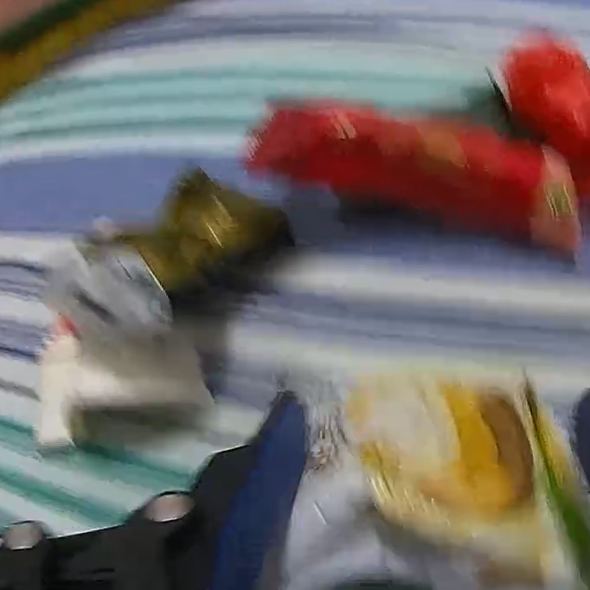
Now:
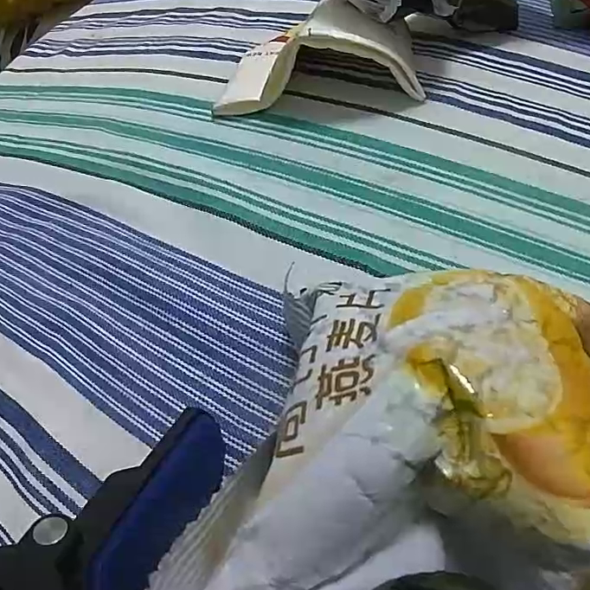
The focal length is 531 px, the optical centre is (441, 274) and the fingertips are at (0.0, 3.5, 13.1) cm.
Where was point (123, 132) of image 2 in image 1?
out of view
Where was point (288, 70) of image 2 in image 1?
[77, 416]
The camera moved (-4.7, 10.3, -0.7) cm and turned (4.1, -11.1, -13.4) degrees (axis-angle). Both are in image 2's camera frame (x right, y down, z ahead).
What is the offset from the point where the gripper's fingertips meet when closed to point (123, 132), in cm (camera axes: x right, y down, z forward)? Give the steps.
Same point in image 1: out of view, so can't triangulate
Depth by eye ≈ 17.6 cm
Right of the camera ≈ -12.5 cm
Down from the camera ≈ -5.6 cm
From the fingertips = (right, down, depth) - fingertips = (-12.5, -5.6, 17.6) - (0.0, 3.5, 13.1) = (-12.5, -9.1, 4.5) cm
Would closing now pinch that exact spot? no
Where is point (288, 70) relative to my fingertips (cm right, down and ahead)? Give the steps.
Same point in image 1: (77, 416)
Lens distortion: too large to triangulate
Depth by eye ≈ 16.9 cm
Right of the camera ≈ -5.3 cm
Down from the camera ≈ -7.1 cm
From the fingertips = (right, down, depth) - fingertips = (-5.3, -7.1, 16.9) - (0.0, 3.5, 13.1) = (-5.3, -10.6, 3.8) cm
Would closing now pinch that exact spot? no
